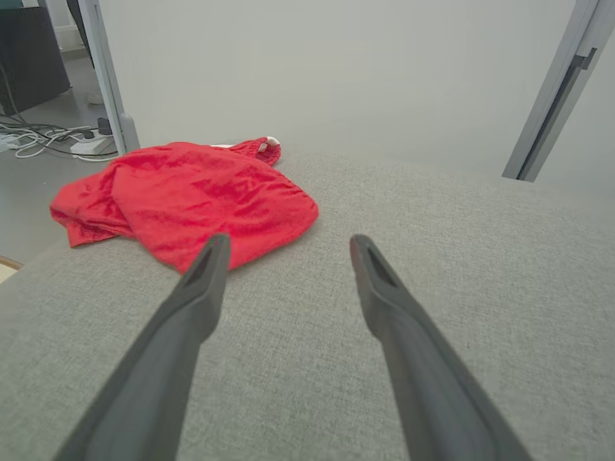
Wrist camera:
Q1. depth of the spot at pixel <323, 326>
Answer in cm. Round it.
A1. 20 cm

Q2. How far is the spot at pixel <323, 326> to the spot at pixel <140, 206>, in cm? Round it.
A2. 18 cm

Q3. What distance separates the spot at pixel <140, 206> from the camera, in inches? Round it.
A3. 10 in

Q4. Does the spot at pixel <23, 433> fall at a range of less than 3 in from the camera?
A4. No

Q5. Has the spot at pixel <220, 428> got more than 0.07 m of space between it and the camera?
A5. Yes

